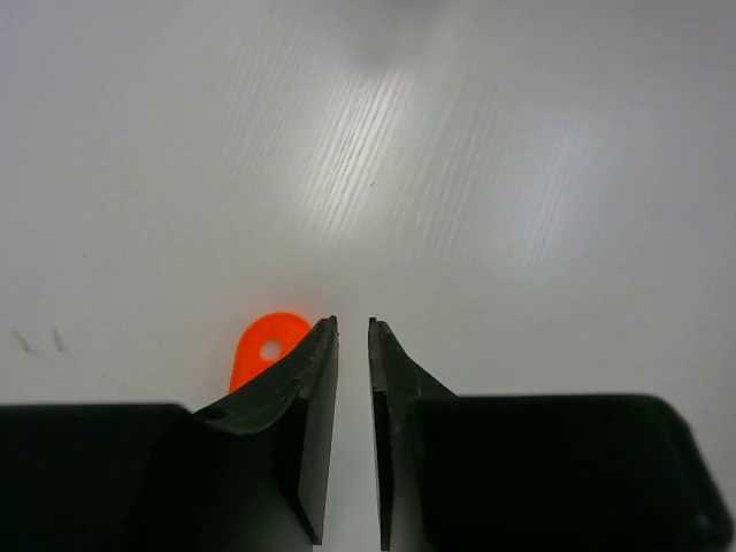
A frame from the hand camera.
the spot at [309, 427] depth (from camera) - 8.9 centimeters
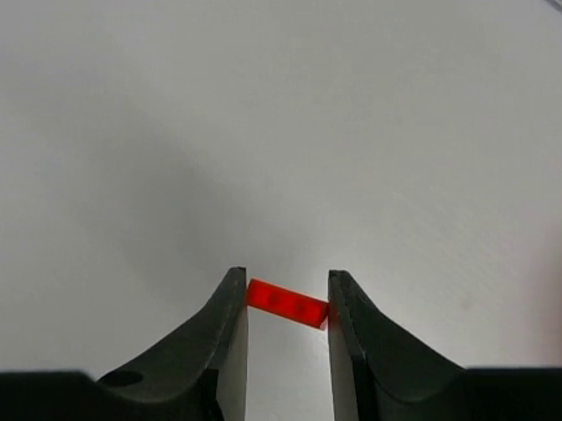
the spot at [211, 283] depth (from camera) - 34.0 centimeters
